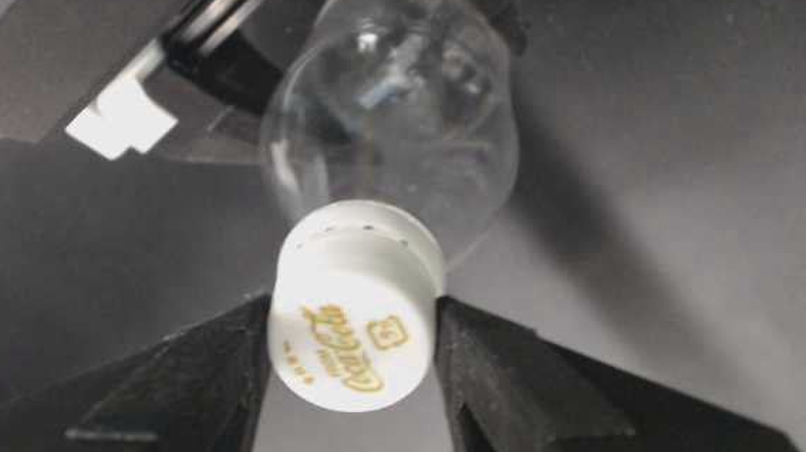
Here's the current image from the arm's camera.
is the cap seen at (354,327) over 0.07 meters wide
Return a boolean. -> false
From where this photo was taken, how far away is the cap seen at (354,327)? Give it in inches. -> 6.0 inches
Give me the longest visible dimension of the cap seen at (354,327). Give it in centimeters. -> 3.8 centimeters
